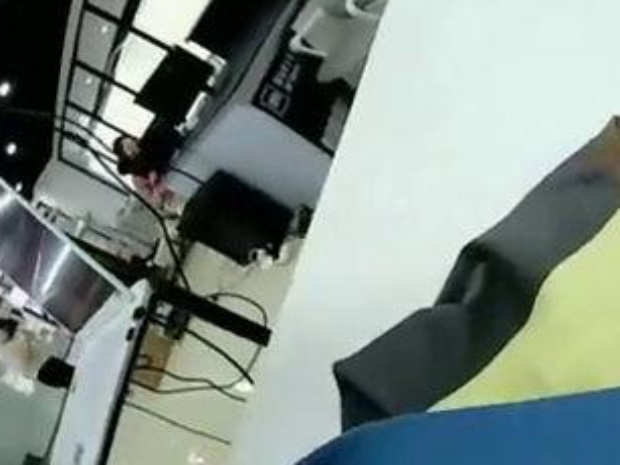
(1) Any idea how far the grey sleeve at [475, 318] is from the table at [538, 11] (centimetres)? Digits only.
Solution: 31.0
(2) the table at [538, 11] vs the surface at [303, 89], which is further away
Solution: surface at [303, 89]
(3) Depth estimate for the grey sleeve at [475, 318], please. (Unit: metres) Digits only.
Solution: 0.224
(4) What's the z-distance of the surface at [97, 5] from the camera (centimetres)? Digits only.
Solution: 347.3
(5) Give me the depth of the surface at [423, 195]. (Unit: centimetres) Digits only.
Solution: 34.8
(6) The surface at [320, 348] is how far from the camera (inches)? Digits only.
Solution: 13.9
